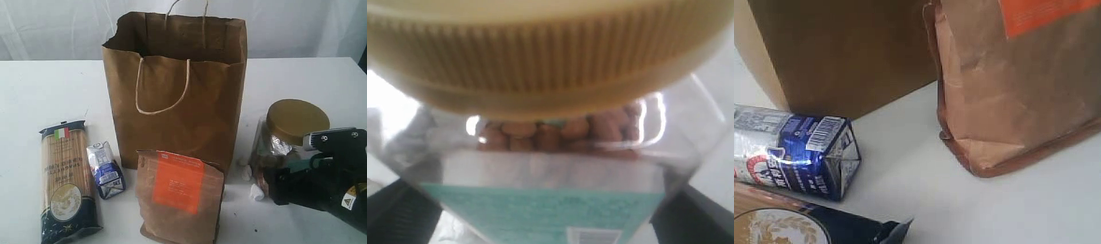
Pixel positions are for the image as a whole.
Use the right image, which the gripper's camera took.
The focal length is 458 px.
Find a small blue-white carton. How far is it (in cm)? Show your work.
Pixel: (784, 150)
Edge pixels: (771, 187), (787, 112)
Span in the image = √((787 − 771)² + (187 − 112)²) = 77 px
True span ≈ 5.2 cm
Depth = focal length × true span ÷ span in the image = 458 × 5.2 ÷ 77 = 30.9 cm
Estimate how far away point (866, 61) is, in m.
0.34
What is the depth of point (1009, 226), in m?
0.28
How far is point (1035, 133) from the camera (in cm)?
29.6
